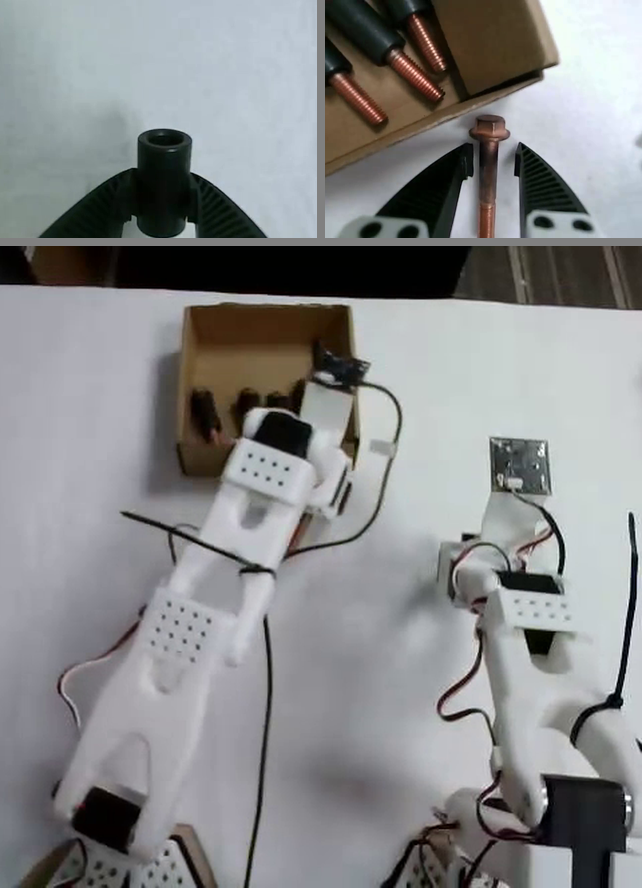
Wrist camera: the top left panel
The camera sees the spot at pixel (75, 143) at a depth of 6.1 inches.
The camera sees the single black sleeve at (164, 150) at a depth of 4.5 inches.
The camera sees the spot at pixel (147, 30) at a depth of 6.4 inches.
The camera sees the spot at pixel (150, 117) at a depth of 6.1 inches.
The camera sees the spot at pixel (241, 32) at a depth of 6.3 inches.
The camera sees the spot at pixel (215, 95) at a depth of 6.1 inches.
